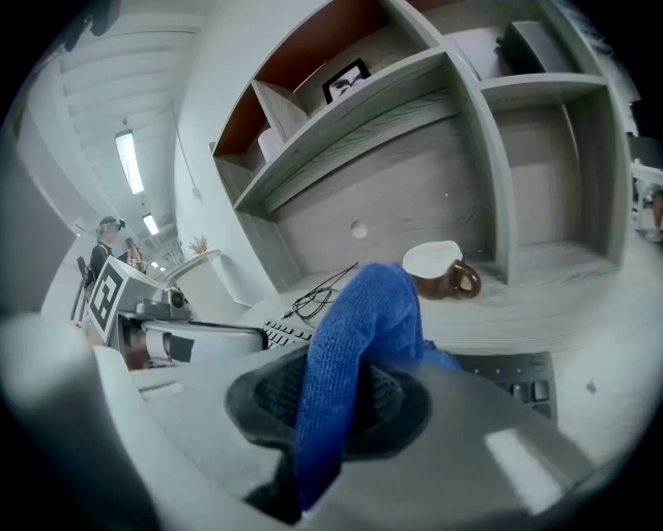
Guess how far the blue cloth at x=363, y=322 is from the lens.
0.083 metres
Guess how far pixel x=252, y=255 is from the lens.
0.918 metres
Guess how far pixel x=444, y=308 is from the lens.
0.199 metres
Guess how far pixel x=400, y=190 is from the lens.
0.313 metres
Guess how far pixel x=449, y=278 is from the lens.
0.190 metres
